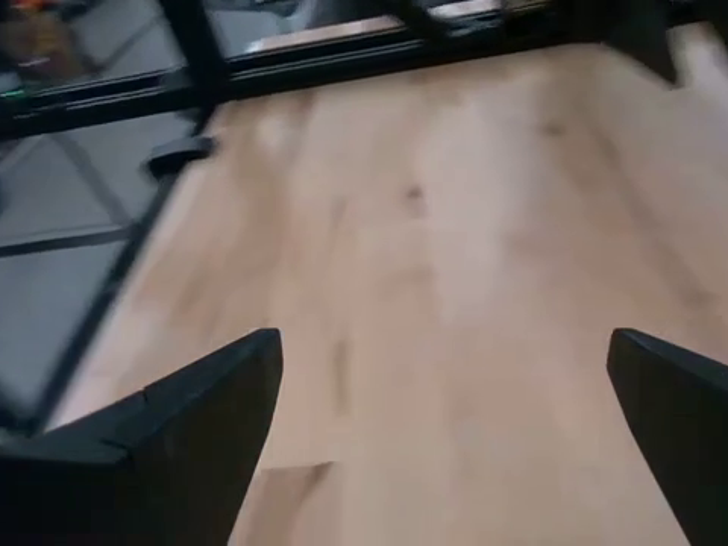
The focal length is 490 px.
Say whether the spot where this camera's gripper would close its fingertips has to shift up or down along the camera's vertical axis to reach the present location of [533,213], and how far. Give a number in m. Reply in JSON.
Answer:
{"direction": "up", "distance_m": 0.053}

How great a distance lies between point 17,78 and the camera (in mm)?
549

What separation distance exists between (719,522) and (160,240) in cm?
33.6

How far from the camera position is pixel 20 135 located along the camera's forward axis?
537 mm

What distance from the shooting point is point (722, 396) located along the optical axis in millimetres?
70

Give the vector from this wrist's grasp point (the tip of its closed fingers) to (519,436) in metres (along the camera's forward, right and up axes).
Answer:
(0.078, 0.041, -0.045)

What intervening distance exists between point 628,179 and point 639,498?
0.636 ft

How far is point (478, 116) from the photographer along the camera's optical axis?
378 mm

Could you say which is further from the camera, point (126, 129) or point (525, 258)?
point (126, 129)

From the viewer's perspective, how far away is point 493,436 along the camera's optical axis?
0.189m

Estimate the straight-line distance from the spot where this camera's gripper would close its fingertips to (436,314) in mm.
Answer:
133

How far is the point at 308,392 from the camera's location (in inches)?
8.80

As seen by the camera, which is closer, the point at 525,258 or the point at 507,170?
the point at 525,258

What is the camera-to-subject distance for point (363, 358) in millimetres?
230

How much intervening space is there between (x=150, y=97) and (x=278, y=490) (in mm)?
434

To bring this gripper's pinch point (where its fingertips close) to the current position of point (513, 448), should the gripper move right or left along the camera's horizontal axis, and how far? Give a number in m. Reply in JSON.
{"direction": "right", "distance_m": 0.038}

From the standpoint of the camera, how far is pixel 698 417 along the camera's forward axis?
0.246 ft

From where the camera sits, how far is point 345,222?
0.312 meters

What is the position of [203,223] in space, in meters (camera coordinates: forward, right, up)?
(0.344, -0.108, 0.034)

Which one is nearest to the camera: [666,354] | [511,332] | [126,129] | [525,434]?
[666,354]

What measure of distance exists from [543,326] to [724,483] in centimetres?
15.3

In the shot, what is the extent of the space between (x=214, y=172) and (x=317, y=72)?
15.6 cm

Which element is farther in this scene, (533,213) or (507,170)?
(507,170)

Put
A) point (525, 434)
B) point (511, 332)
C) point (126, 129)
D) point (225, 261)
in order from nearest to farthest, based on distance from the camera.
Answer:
point (525, 434), point (511, 332), point (225, 261), point (126, 129)

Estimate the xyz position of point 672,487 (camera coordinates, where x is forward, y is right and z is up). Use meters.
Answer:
(0.082, 0.055, -0.038)

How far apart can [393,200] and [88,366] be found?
7.67 inches

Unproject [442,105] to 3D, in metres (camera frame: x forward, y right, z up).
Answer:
(0.404, 0.065, 0.139)
